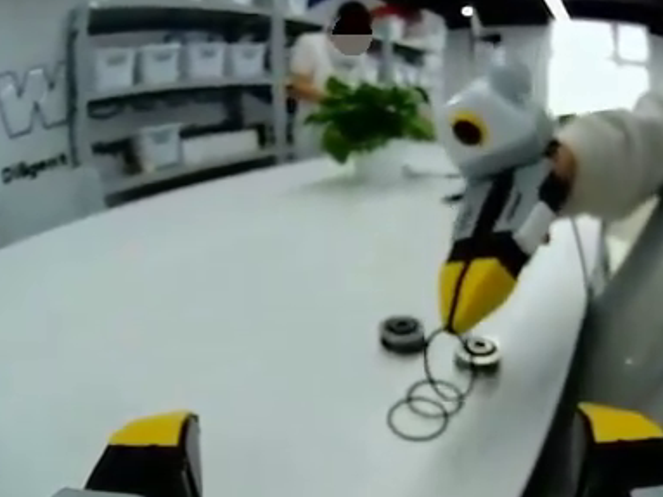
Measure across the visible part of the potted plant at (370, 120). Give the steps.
True size ~ 25.4 cm
Endpoints: (364, 176), (375, 85)
Size in pixels = sqrt((375 - 364)**2 + (176 - 85)**2) = 92 px
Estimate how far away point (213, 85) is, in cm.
205.8
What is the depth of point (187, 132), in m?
2.532
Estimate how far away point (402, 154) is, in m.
1.016
